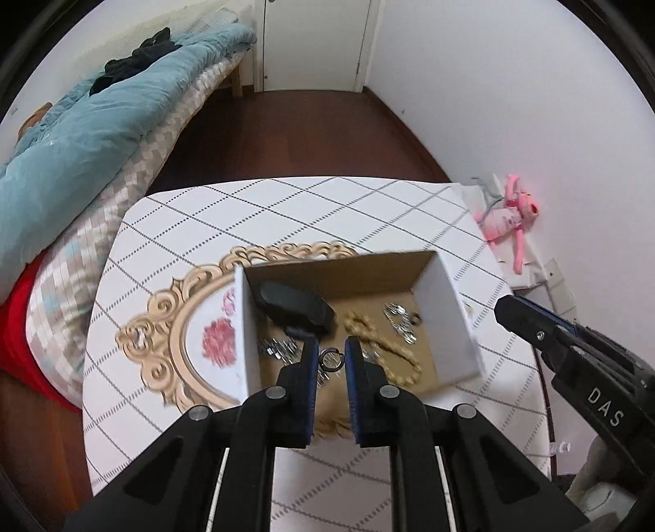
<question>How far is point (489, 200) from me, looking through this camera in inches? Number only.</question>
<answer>28.1</answer>
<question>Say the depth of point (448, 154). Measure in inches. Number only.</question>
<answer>39.9</answer>
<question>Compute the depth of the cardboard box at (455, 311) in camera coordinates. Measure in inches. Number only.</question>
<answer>7.8</answer>
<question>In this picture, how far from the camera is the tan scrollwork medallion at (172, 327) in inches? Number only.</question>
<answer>8.8</answer>
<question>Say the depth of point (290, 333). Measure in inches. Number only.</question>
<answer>9.0</answer>
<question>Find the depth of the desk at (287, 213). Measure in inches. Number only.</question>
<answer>12.5</answer>
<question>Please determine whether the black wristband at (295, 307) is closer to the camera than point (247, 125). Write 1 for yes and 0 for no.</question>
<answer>1</answer>
